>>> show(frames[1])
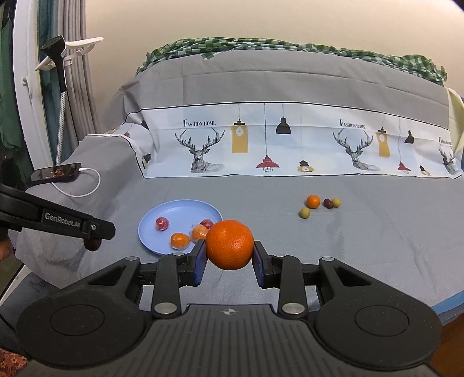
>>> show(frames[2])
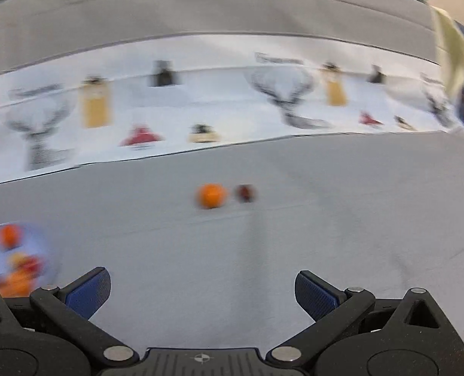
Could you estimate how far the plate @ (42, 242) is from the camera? The camera is 32.9 centimeters from the plate @ (42, 242).
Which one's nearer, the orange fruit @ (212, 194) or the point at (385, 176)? The nearer one is the orange fruit @ (212, 194).
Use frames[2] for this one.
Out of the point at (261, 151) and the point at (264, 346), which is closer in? The point at (264, 346) is in front.
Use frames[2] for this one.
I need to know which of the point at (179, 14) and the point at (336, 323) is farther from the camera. The point at (179, 14) is the farther one.
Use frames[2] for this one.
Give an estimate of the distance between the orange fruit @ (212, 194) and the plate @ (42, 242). Straight line: 26.0 centimeters.
